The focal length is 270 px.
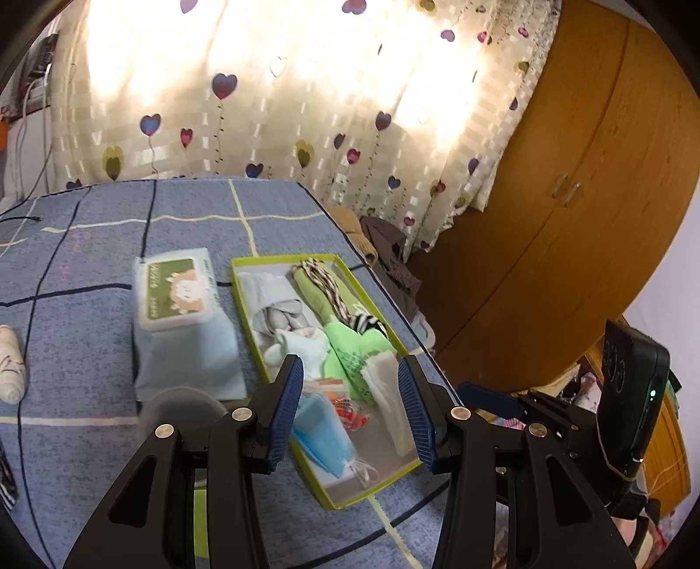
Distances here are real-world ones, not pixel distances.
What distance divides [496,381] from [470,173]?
2.580ft

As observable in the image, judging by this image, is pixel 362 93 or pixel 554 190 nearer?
pixel 362 93

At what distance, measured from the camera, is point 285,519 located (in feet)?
0.509

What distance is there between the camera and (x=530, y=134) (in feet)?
2.165

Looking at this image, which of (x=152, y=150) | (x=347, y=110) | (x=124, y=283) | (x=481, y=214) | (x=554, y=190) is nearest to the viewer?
(x=124, y=283)

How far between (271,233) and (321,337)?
0.237m

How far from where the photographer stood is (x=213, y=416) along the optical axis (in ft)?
0.500

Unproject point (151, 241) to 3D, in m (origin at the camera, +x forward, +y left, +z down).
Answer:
(0.306, 0.281, -0.075)

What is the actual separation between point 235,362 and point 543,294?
92.1 centimetres

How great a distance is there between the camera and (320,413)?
17.0 cm

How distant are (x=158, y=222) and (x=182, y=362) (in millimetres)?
292

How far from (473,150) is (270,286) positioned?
82.3cm

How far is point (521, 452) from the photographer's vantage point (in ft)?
0.195

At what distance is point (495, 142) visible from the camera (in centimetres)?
71.8

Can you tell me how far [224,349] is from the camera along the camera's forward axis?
194mm

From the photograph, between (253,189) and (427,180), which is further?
(427,180)

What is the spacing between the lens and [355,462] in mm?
209

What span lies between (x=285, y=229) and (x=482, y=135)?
2.426 feet

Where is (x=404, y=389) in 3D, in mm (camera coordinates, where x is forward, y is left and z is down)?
(109, -24, 41)

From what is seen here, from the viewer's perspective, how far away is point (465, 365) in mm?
1026

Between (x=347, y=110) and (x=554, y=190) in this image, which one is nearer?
(x=347, y=110)

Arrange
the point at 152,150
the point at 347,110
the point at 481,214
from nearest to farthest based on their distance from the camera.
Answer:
the point at 152,150, the point at 347,110, the point at 481,214

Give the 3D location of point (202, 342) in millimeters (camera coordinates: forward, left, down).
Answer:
(182, 111, 37)
